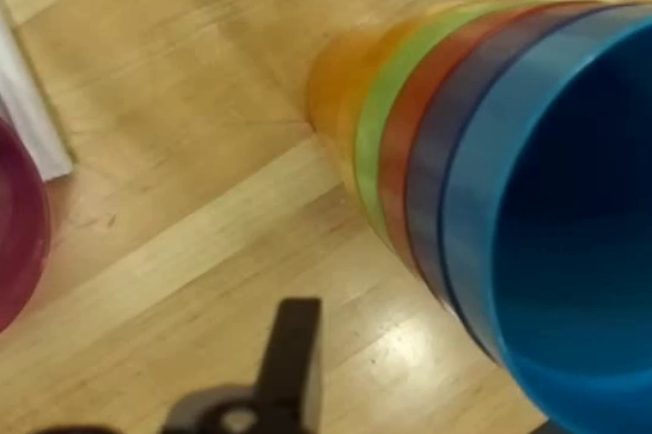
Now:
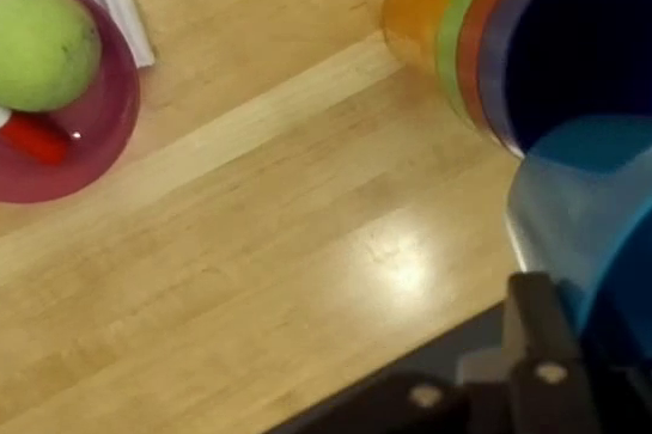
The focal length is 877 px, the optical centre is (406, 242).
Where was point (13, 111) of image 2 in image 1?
out of view
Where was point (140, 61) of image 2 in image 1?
[50, 171]
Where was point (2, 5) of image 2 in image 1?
out of view
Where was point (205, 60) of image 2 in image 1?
[140, 160]
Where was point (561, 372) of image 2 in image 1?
on the gripper
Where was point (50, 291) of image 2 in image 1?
out of view
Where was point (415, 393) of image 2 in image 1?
on the gripper
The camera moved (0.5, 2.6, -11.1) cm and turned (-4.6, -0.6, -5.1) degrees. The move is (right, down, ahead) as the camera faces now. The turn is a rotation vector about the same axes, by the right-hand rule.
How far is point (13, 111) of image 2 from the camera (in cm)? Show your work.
Match in image 1: out of view, so can't triangulate
Estimated depth ≈ 44.8 cm
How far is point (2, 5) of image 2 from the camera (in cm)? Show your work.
Match in image 1: out of view, so can't triangulate
Estimated depth ≈ 40.6 cm
